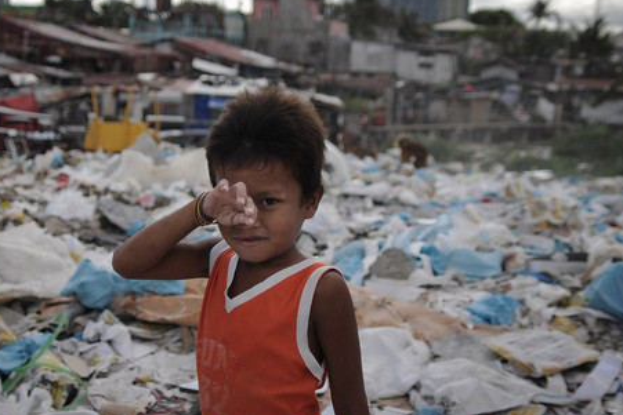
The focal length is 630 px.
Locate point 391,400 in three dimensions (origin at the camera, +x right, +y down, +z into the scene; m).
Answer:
(0.36, 0.88, 2.88)

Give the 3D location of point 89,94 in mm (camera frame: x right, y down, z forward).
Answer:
(-6117, -3113, 16890)

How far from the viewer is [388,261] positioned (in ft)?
15.5

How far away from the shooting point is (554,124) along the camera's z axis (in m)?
20.5

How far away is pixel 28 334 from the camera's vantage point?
312cm

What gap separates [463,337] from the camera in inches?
137

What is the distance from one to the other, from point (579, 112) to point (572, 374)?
2132 cm

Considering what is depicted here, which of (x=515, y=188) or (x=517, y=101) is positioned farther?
(x=517, y=101)

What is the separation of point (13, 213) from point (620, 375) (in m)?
5.08

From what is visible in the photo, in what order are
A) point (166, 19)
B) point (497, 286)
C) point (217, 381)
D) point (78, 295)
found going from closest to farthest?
point (217, 381)
point (78, 295)
point (497, 286)
point (166, 19)

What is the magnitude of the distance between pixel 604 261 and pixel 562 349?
5.51ft

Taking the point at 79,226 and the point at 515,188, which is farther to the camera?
the point at 515,188

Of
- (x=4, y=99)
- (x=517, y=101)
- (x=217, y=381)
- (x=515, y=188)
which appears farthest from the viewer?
(x=517, y=101)

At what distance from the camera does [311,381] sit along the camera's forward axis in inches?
45.0

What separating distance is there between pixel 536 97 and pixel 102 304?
2328 cm

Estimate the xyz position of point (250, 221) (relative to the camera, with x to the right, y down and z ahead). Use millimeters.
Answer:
(-104, 24, 1058)

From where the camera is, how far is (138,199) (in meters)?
6.66

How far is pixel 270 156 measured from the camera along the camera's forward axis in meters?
1.13

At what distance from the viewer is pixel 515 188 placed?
8.16 m

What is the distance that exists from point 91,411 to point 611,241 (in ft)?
15.1

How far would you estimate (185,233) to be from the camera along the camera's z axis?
119cm

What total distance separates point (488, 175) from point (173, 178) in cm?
618

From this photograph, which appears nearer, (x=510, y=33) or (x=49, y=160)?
(x=49, y=160)
